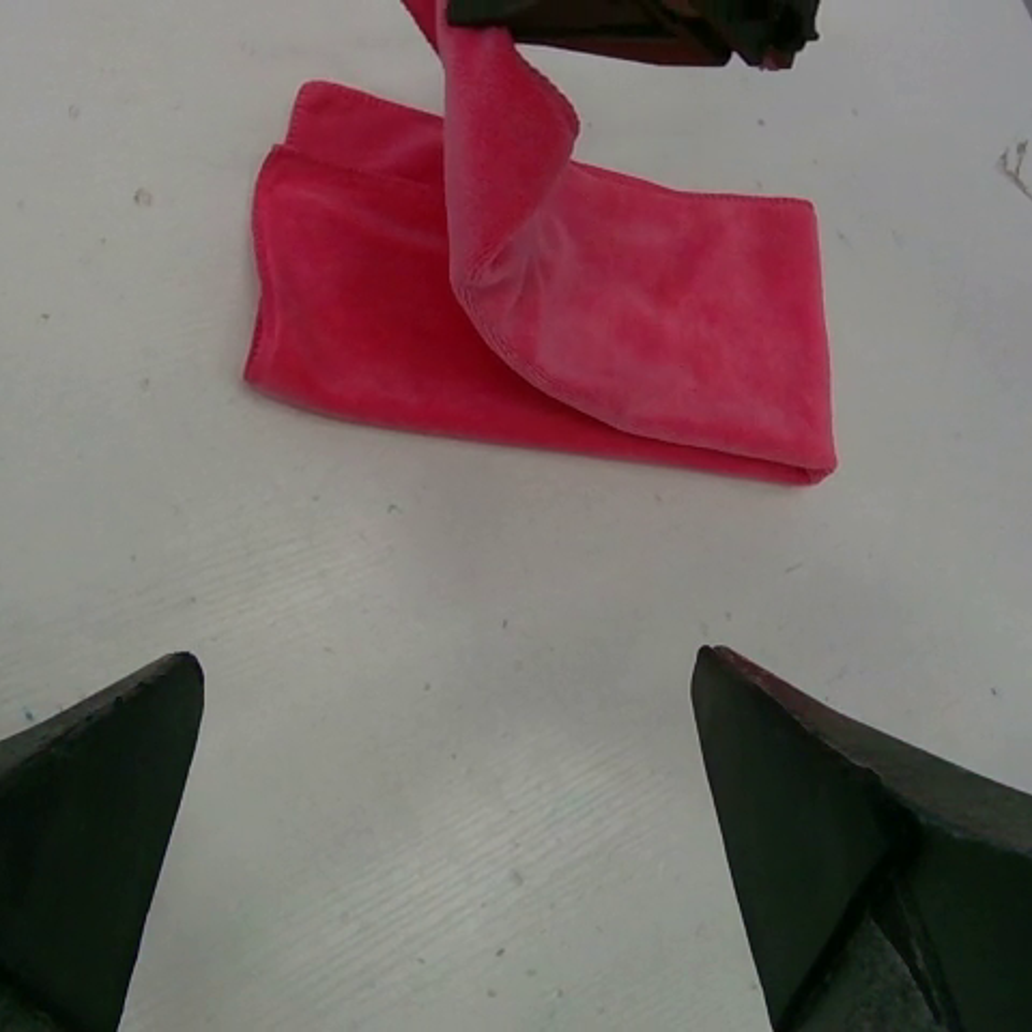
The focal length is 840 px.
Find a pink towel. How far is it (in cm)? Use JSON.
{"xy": [478, 284], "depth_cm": 30.9}
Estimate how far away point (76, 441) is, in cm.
32.6
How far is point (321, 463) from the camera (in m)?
0.36
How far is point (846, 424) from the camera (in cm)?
45.9
